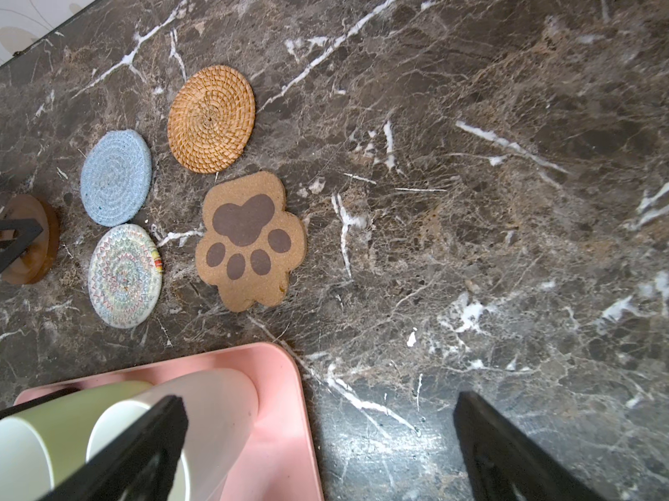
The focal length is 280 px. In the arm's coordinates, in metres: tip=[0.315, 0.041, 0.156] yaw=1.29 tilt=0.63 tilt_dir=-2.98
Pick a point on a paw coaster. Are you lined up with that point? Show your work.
Paw coaster: pixel (252, 244)
Where the gripper would land if it went straight down: (374, 332)
Error right in the picture ≈ -0.113 m
Error up in the picture ≈ 0.070 m
Picture right, in the arm's axes = (cos(yaw), sin(yaw)) = (cos(1.29), sin(1.29)) = (0.277, 0.961)
Picture up, in the arm's axes = (-sin(yaw), cos(yaw)) = (-0.961, 0.277)
Move = error right × picture right + error up × picture up = -0.113 × (0.277, 0.961) + 0.070 × (-0.961, 0.277) = (-0.099, -0.089) m
Target = tip + move = (0.315, 0.041) + (-0.099, -0.089) = (0.216, -0.048) m
Length of the move = √((-0.099)² + (-0.089)²) = 0.133 m
Lined up (within 0.02 m)? 0.133 ≥ 0.02, so no
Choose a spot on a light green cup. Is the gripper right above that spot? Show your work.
Light green cup: pixel (29, 464)
Where the gripper would land if it went straight down: (374, 332)
Error right in the picture ≈ -0.270 m
Error up in the picture ≈ -0.101 m
Picture right, in the arm's axes = (cos(yaw), sin(yaw)) = (cos(1.29), sin(1.29)) = (0.277, 0.961)
Picture up, in the arm's axes = (-sin(yaw), cos(yaw)) = (-0.961, 0.277)
Move = error right × picture right + error up × picture up = -0.270 × (0.277, 0.961) + (-0.101) × (-0.961, 0.277) = (0.022, -0.287) m
Target = tip + move = (0.315, 0.041) + (0.022, -0.287) = (0.337, -0.246) m
Length of the move = √(0.022² + (-0.287)²) = 0.288 m
Lined up (within 0.02 m)? 0.288 ≥ 0.02, so no
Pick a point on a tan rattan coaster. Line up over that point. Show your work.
Tan rattan coaster: pixel (210, 121)
Where the gripper would land if it went straight down: (374, 332)
Error right in the picture ≈ -0.164 m
Error up in the picture ≈ 0.192 m
Picture right, in the arm's axes = (cos(yaw), sin(yaw)) = (cos(1.29), sin(1.29)) = (0.277, 0.961)
Picture up, in the arm's axes = (-sin(yaw), cos(yaw)) = (-0.961, 0.277)
Move = error right × picture right + error up × picture up = -0.164 × (0.277, 0.961) + 0.192 × (-0.961, 0.277) = (-0.230, -0.104) m
Target = tip + move = (0.315, 0.041) + (-0.230, -0.104) = (0.085, -0.063) m
Length of the move = √((-0.230)² + (-0.104)²) = 0.252 m
Lined up before the move (within 0.02 m)? 0.252 ≥ 0.02, so no
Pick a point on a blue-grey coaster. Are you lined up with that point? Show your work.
Blue-grey coaster: pixel (116, 173)
Where the gripper would land if it went straight down: (374, 332)
Error right in the picture ≈ -0.292 m
Error up in the picture ≈ 0.153 m
Picture right, in the arm's axes = (cos(yaw), sin(yaw)) = (cos(1.29), sin(1.29)) = (0.277, 0.961)
Picture up, in the arm's axes = (-sin(yaw), cos(yaw)) = (-0.961, 0.277)
Move = error right × picture right + error up × picture up = -0.292 × (0.277, 0.961) + 0.153 × (-0.961, 0.277) = (-0.228, -0.238) m
Target = tip + move = (0.315, 0.041) + (-0.228, -0.238) = (0.087, -0.197) m
Length of the move = √((-0.228)² + (-0.238)²) = 0.330 m
Lined up (within 0.02 m)? 0.330 ≥ 0.02, so no
